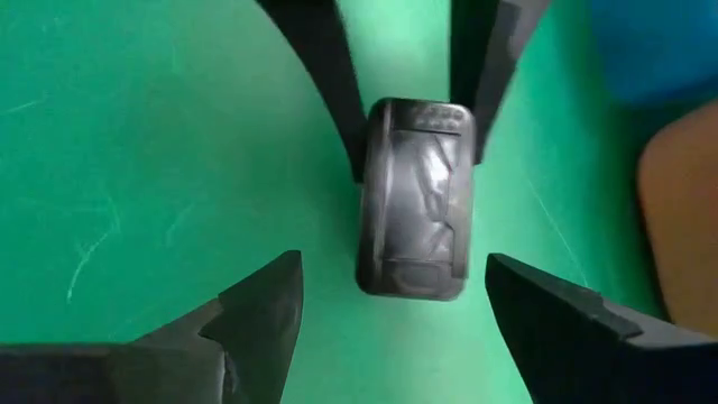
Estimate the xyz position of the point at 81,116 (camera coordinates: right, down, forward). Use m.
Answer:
(-0.143, -0.044, 0.182)

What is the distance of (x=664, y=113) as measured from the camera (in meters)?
0.194

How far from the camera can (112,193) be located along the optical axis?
0.178 m

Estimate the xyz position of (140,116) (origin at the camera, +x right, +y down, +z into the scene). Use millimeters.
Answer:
(-114, -45, 184)

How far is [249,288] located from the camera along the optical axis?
0.081m

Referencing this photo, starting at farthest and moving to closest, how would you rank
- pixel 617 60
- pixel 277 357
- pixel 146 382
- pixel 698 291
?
pixel 617 60
pixel 698 291
pixel 277 357
pixel 146 382

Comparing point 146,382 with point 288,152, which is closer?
point 146,382

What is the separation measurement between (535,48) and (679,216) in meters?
0.110

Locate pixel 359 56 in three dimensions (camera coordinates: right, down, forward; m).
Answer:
(-0.003, -0.079, 0.194)

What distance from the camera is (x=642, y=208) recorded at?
0.630 ft

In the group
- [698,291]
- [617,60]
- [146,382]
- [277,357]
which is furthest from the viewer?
[617,60]

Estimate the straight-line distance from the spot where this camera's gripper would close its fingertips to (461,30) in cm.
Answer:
7.9

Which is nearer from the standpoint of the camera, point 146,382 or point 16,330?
point 146,382

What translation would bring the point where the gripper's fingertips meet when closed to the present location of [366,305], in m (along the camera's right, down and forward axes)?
(-0.010, 0.032, 0.071)

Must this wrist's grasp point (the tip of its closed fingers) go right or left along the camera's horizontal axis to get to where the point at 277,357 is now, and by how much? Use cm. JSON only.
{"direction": "left", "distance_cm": 3.1}

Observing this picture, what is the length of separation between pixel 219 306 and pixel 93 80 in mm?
178

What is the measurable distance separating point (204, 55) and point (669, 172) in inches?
9.29

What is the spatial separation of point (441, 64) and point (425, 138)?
0.359ft

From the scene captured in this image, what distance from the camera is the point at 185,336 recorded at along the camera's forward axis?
2.38 inches

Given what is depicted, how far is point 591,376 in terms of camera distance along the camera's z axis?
0.063m

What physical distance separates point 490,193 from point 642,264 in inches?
3.51

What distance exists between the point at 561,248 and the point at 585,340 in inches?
5.54

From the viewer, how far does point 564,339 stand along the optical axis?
2.74 inches

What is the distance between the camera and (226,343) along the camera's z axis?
0.061 metres

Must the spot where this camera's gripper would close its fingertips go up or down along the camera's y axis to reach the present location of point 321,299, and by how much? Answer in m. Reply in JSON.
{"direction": "down", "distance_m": 0.028}

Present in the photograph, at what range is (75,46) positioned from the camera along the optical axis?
0.609 ft

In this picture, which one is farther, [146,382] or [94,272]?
[94,272]
